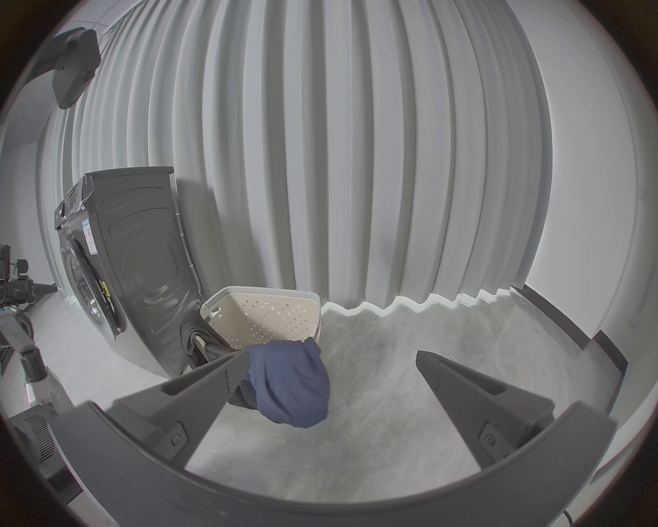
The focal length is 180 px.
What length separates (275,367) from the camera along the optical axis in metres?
0.33

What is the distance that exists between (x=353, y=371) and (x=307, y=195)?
0.76 meters

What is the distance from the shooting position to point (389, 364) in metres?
0.67

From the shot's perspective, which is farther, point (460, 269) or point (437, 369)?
point (460, 269)

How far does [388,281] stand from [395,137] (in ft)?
2.23

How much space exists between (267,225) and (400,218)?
59.8cm

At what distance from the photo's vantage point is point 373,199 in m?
0.80

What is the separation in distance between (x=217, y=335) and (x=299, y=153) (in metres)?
0.74

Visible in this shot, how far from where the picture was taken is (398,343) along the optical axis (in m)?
0.78

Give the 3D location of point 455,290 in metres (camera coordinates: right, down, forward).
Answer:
(0.774, 0.166, 0.950)

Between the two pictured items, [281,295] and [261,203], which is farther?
[261,203]

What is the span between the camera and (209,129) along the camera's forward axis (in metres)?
0.59

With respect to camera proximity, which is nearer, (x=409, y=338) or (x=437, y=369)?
(x=437, y=369)

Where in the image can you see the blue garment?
[288,380]

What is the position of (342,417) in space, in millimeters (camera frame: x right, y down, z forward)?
(45, 519, 482)

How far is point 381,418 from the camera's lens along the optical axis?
1.530 feet

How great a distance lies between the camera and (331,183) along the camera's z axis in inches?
30.38

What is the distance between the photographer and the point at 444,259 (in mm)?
921
